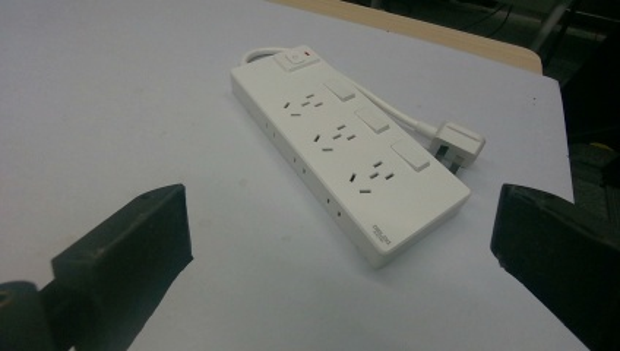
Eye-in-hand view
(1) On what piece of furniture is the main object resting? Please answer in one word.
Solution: Table
(2) Tell me the distance between the camera and the surface at (186, 294). I need it in centimeters.
Solution: about 19.4 centimetres
(3) I want to know how far the plug located at (461, 145) is from the camera. I need it in centimeters.
Solution: about 24.1 centimetres
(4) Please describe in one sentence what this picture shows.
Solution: A white power strip with its cord and plug lies on a pale tabletop, with two dark gripper fingers visible at the sides of the view.
(5) How much is the distance from the plug located at (461, 145) to the surface at (354, 290)? I need it in centimeters.
Solution: about 13.5 centimetres
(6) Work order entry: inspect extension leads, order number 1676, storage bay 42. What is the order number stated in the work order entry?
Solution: Order number 1676
(7) camera to the surface at (284, 199) distance pls
I need it in centimeters.
Solution: about 23.9 centimetres
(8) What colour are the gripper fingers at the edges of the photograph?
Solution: The gripper fingers are black.
